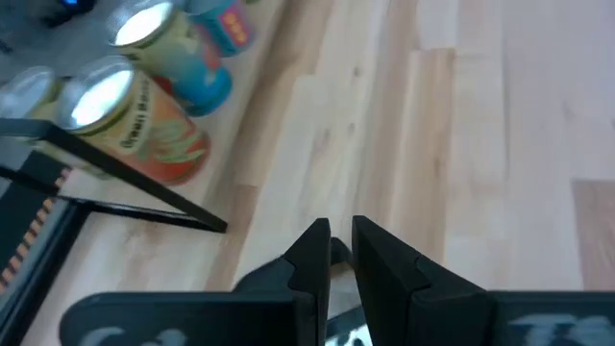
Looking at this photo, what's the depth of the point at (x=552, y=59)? roughly 29.1 cm
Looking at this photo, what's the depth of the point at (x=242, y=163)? roughly 34.7 cm
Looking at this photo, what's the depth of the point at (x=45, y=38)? roughly 243.8 cm
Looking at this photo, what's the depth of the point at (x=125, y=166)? roughly 20.4 cm
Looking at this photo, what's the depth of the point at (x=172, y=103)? roughly 26.4 cm
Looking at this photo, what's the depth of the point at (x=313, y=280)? roughly 6.3 cm
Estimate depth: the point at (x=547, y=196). roughly 24.1 cm
